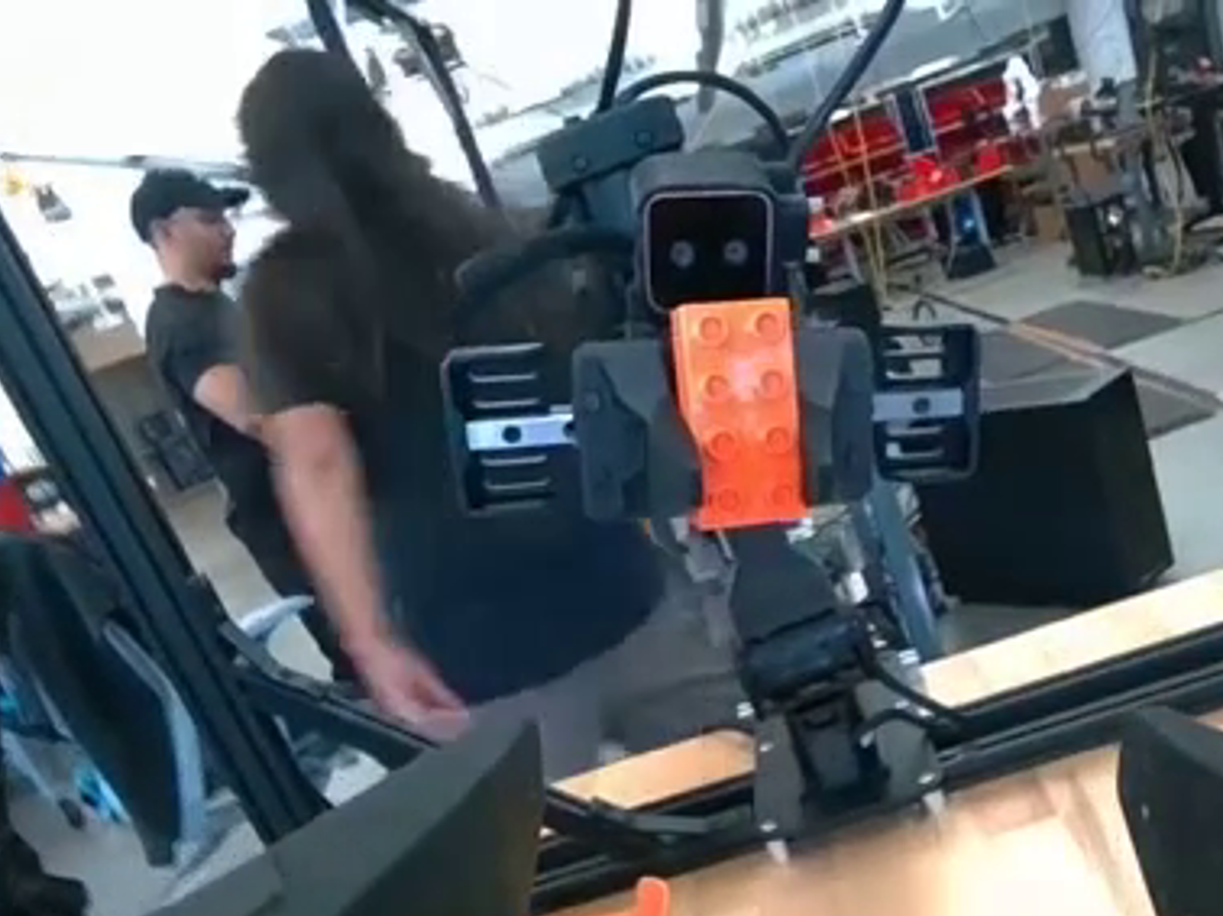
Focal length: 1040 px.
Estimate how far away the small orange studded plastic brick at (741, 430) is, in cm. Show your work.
Actual span ≈ 6.9 cm
Endpoints: (728, 301), (751, 523)
Apparent span = √((751 - 728)² + (523 - 301)²) = 223 px
Distance = focal length × actual span / apparent span = 1040 × 6.9 / 223 = 32.2 cm
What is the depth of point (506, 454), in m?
0.392
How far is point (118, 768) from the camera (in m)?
1.755
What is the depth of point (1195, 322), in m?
5.071
